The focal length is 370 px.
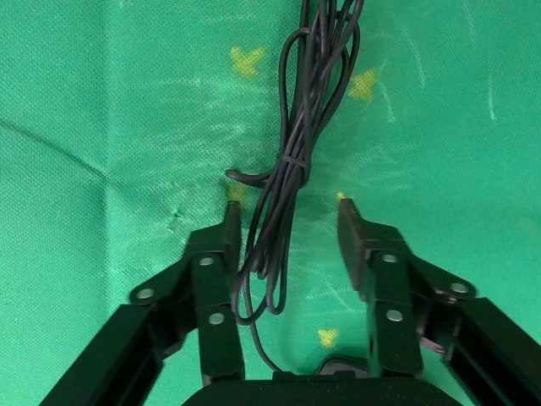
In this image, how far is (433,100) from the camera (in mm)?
149

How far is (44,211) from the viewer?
5.79 inches

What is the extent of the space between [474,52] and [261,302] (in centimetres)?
13.7

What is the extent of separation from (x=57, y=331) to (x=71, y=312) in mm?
11

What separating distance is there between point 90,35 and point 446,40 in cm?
13.3

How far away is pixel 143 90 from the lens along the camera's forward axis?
0.138 meters

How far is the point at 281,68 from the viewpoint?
0.459 feet

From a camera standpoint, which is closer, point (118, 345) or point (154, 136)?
point (118, 345)

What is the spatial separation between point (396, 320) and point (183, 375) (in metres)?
0.128

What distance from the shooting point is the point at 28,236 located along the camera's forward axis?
0.149 meters

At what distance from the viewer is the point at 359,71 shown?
0.469 feet

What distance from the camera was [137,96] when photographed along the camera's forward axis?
0.138m

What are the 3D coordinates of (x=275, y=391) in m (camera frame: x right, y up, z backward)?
(0.001, -0.037, -0.073)

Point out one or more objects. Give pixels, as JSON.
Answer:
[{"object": "black mouse", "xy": [338, 364]}]

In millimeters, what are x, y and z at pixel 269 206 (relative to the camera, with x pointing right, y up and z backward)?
(-1, -2, -150)

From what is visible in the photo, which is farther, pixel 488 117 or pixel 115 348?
pixel 488 117

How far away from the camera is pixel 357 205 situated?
15.8cm
